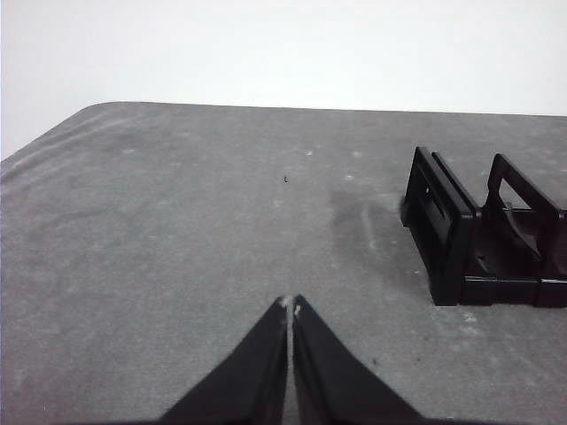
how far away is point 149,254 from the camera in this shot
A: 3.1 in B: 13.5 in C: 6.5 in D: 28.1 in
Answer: B
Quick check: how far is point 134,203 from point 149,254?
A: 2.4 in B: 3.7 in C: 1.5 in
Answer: B
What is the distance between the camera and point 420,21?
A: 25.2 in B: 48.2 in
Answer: A
